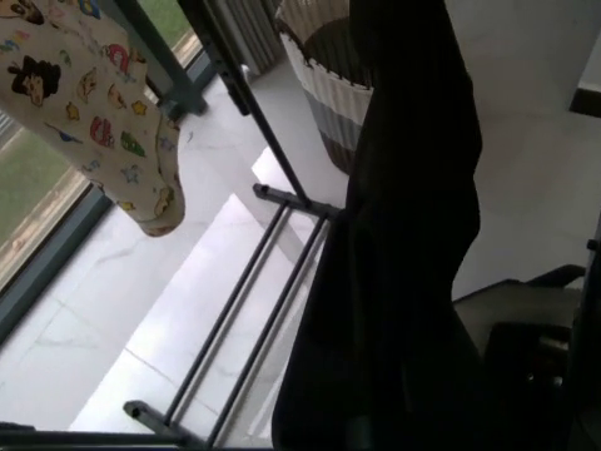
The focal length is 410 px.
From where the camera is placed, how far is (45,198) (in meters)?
1.39

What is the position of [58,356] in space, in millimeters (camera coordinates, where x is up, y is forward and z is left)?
(-394, 1262, 727)

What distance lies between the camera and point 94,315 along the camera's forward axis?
1.30m

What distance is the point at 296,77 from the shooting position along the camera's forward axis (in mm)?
1570

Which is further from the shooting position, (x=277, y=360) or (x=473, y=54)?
(x=473, y=54)

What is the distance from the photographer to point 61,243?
4.647 ft

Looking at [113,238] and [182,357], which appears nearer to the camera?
[182,357]

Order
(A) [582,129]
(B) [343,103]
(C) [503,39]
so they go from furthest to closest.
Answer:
(C) [503,39], (A) [582,129], (B) [343,103]

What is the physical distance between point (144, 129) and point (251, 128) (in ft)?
2.89

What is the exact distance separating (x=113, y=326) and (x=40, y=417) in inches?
11.64

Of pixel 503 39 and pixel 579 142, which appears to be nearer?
pixel 579 142

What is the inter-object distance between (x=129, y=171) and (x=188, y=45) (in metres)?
1.25

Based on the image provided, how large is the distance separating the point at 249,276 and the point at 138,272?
389 mm

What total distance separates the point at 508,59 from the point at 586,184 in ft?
1.75

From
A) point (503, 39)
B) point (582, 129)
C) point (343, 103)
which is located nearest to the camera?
point (343, 103)

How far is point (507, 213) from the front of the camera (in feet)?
3.53

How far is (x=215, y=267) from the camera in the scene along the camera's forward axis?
4.123ft

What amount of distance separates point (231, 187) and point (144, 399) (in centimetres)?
68.3

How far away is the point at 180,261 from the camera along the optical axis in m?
1.31

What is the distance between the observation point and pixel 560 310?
744 mm

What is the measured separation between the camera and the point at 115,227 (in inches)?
57.39

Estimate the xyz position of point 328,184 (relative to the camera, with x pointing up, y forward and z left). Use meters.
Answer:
(0.125, 1.286, -0.085)

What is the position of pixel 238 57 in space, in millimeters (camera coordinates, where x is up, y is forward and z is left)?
(638, 1572, 238)
